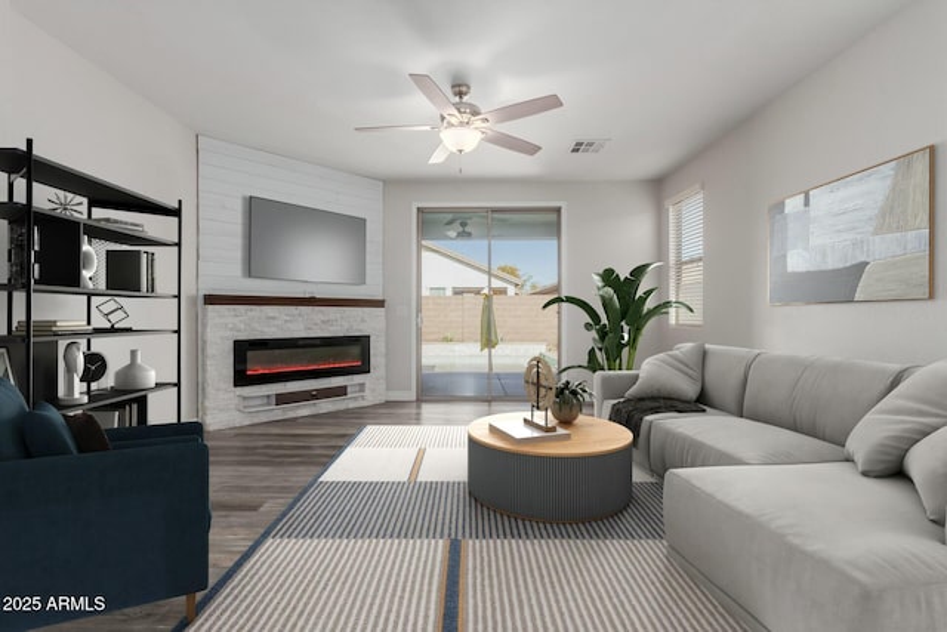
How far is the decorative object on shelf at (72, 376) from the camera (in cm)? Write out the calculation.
Edges: (73, 341), (73, 405)
Physical size ~ 34.7 cm
Apparent size = 405 - 341 = 64 px
Focal length ~ 480 px
Distance from the camera = focal length * physical size / apparent size = 480 * 34.7 / 64 = 260.2 cm
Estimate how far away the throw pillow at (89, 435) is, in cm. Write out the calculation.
Edges: (78, 412), (95, 452)
Physical size ~ 14.1 cm
Apparent size = sqrt((95 - 78)**2 + (452 - 412)**2) = 43 px
Distance from the camera = focal length * physical size / apparent size = 480 * 14.1 / 43 = 157.4 cm
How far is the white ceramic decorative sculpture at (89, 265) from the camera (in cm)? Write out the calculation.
Edges: (87, 235), (87, 288)
Physical size ~ 28.9 cm
Apparent size = 288 - 235 = 53 px
Distance from the camera = focal length * physical size / apparent size = 480 * 28.9 / 53 = 261.7 cm
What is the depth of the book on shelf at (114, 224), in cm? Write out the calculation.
Edges: (91, 218), (145, 229)
Physical size ~ 31.6 cm
Apparent size = sqrt((145 - 91)**2 + (229 - 218)**2) = 55 px
Distance from the camera = focal length * physical size / apparent size = 480 * 31.6 / 55 = 275.8 cm
